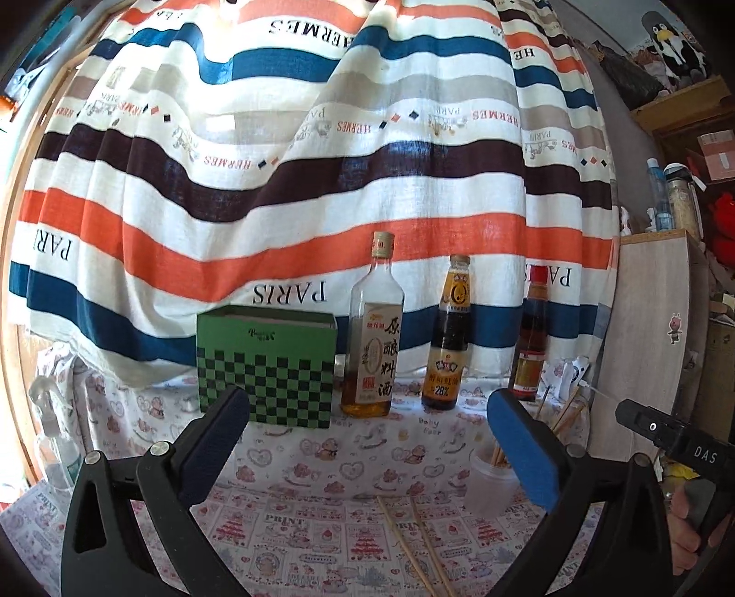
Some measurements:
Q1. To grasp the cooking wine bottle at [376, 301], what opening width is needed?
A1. 6.9 cm

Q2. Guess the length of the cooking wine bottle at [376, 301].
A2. 26.0 cm

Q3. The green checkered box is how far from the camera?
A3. 31.3 cm

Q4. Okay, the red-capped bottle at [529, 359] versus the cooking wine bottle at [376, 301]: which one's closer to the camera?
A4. The cooking wine bottle

